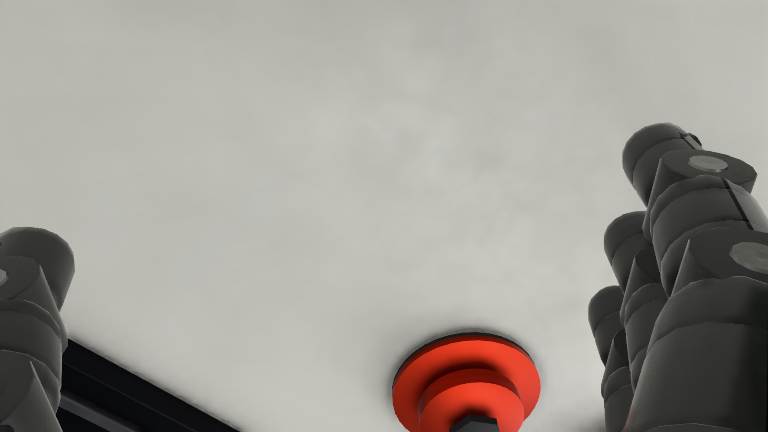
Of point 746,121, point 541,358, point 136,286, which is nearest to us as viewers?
point 746,121

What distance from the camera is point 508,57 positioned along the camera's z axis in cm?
27.1

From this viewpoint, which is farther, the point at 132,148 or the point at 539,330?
the point at 539,330

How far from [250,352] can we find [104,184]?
0.141 meters

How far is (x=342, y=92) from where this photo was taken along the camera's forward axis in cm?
27.6

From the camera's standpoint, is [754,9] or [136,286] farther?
[136,286]

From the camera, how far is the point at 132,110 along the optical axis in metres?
0.275

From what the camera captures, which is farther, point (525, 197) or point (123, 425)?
point (123, 425)

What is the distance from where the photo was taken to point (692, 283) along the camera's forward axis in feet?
0.235

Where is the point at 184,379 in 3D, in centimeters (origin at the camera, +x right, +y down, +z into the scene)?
(-13.6, 11.2, 36.8)

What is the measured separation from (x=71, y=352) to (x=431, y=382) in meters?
0.232

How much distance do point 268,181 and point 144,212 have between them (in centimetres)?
7.4

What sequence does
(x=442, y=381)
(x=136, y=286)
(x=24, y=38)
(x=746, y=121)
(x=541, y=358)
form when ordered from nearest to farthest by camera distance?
(x=24, y=38) < (x=746, y=121) < (x=136, y=286) < (x=442, y=381) < (x=541, y=358)

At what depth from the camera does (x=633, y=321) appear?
0.105 metres

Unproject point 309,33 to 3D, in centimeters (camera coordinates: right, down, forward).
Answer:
(-3.6, -8.8, 26.1)

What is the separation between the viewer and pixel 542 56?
0.272 m

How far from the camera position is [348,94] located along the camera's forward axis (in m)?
0.276

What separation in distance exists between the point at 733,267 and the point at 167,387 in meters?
0.375

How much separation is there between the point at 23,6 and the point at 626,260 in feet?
0.908

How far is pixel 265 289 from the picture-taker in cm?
33.4

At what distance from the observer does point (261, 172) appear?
11.63 inches

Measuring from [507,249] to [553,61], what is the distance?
0.114 meters

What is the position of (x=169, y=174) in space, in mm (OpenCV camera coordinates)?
(-117, -23, 293)
